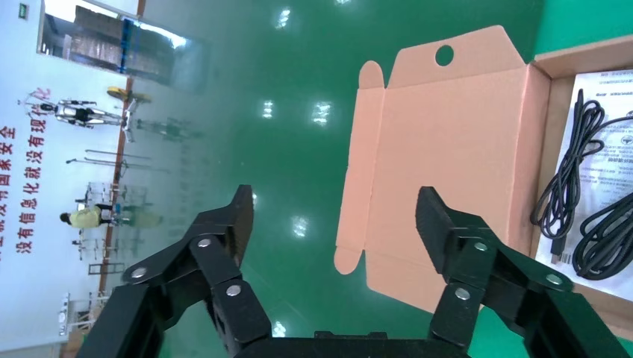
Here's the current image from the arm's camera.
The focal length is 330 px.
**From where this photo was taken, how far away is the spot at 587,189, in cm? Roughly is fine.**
30 centimeters

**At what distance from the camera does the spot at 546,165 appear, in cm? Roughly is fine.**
33 centimeters

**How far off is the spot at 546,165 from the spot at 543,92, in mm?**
74 millimeters

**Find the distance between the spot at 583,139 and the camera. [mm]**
298 millimeters

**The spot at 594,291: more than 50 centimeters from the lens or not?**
no

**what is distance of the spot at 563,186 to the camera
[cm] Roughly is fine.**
31 centimeters

